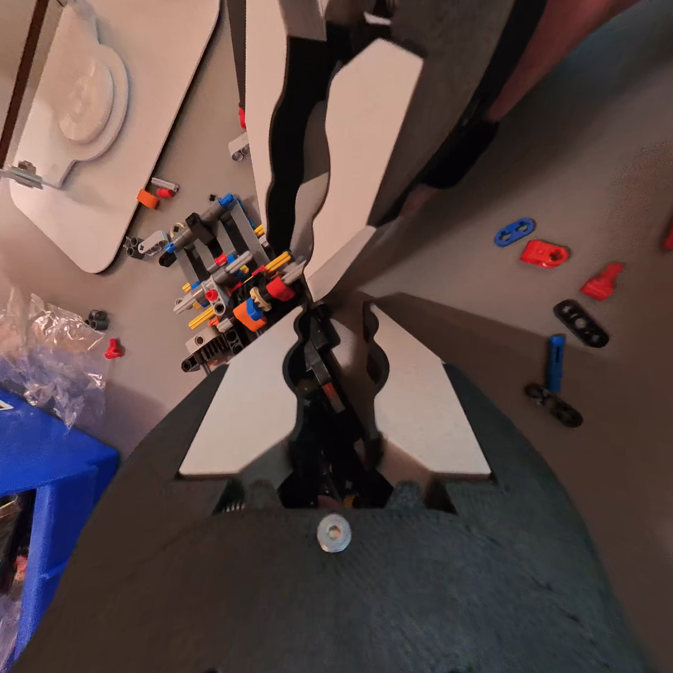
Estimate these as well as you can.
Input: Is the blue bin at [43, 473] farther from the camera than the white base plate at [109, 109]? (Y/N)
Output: N
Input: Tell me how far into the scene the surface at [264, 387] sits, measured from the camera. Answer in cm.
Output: 8.4cm
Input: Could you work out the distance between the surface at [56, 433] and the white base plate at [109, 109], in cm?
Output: 24.9cm
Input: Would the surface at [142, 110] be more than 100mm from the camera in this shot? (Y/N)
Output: Y
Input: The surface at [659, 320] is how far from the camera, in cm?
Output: 11.3cm
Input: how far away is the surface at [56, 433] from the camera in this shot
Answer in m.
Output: 0.222m
